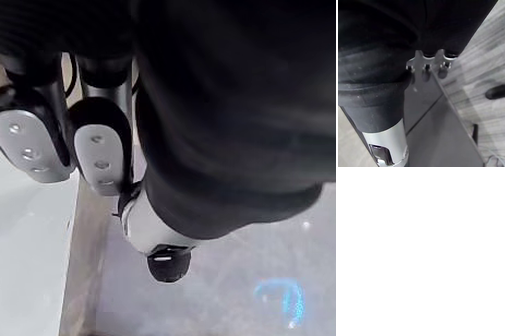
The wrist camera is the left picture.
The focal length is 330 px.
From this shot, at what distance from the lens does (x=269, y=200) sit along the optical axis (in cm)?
7.6

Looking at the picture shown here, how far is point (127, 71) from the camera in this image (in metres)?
0.11

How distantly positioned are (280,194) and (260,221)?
1.1 cm

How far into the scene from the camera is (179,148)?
0.231ft

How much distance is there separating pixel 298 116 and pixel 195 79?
0.058 ft

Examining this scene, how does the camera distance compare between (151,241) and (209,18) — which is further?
(151,241)

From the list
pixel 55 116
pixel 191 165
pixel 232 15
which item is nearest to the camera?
pixel 232 15

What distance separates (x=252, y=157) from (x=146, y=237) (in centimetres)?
6.1

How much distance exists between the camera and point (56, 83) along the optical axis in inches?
4.18

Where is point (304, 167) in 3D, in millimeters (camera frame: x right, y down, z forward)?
(27, 0, 66)

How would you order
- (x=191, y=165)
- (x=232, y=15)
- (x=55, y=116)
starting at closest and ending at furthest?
1. (x=232, y=15)
2. (x=191, y=165)
3. (x=55, y=116)

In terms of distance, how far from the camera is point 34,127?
0.348 ft

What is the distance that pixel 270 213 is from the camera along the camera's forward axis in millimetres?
79

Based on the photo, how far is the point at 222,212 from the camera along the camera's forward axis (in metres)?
0.08

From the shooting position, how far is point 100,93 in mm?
114

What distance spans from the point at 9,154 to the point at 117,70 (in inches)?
1.93

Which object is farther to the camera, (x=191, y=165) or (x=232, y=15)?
(x=191, y=165)

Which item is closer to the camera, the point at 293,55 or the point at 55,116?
the point at 293,55

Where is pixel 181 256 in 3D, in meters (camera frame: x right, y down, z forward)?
(0.005, 0.033, 0.121)

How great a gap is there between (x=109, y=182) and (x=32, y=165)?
30 mm

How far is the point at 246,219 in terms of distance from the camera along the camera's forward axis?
0.268 ft

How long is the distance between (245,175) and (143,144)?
27 mm

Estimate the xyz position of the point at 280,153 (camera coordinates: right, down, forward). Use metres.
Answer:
(0.021, -0.003, 0.063)
